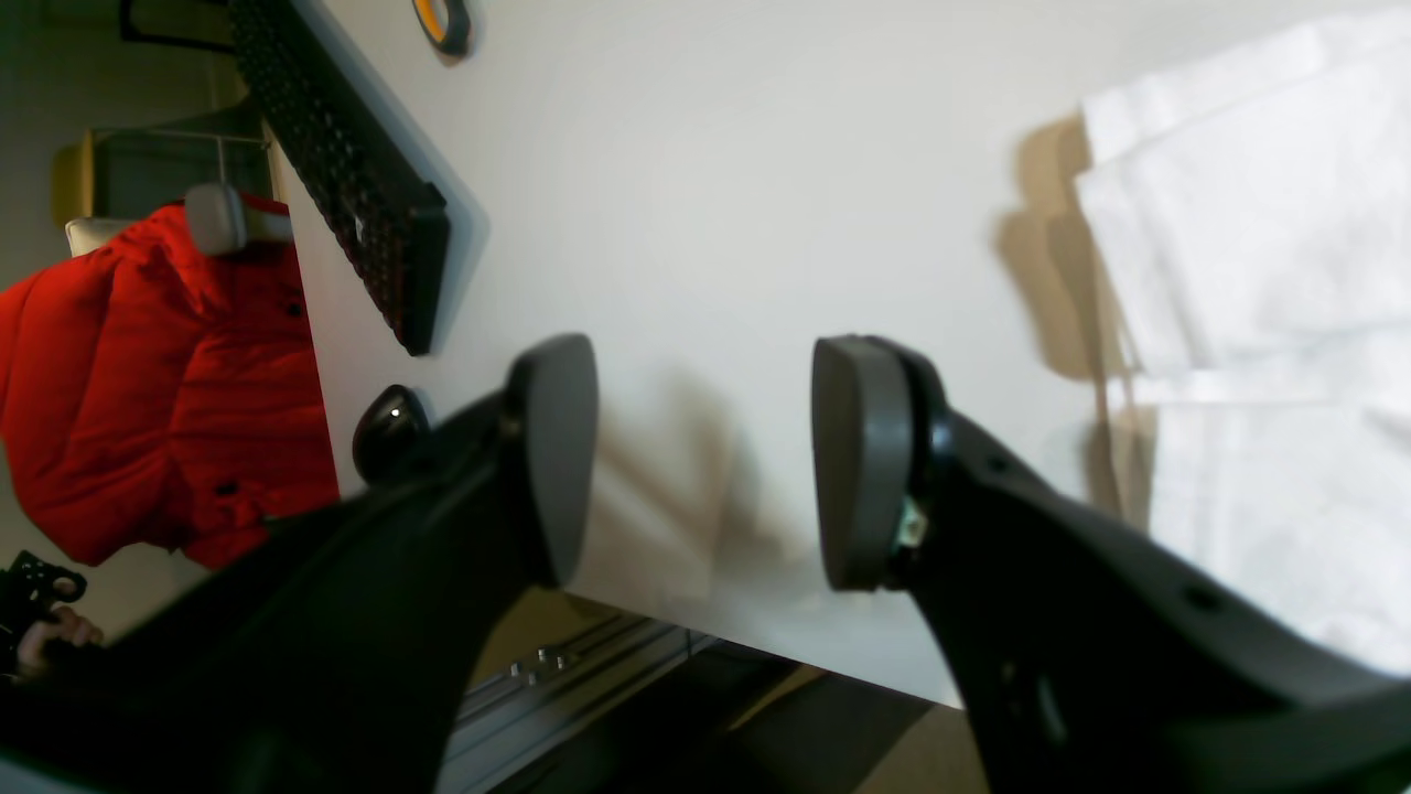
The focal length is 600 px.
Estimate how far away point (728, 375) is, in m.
0.269
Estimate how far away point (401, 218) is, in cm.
38.1
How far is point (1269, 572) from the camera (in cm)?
15.2
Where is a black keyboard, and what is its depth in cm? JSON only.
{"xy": [342, 165], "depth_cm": 42.5}
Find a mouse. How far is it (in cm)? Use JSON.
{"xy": [388, 418], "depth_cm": 47.4}
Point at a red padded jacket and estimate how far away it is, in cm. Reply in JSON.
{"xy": [167, 375], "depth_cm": 90.8}
